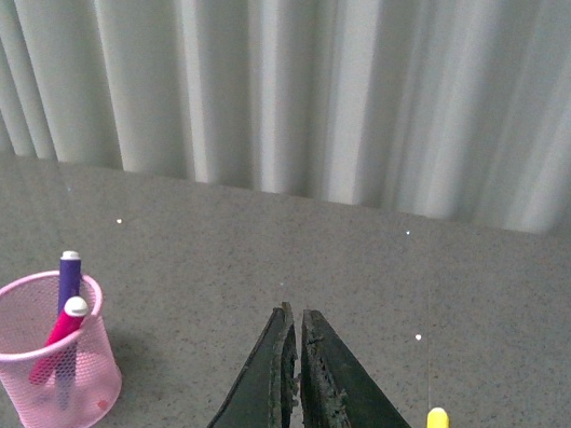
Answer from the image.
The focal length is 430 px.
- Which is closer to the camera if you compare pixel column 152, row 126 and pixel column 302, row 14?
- Pixel column 302, row 14
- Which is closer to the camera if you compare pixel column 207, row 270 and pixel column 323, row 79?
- Pixel column 207, row 270
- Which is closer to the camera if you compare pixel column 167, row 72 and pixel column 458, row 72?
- Pixel column 458, row 72
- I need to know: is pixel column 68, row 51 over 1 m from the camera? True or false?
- False
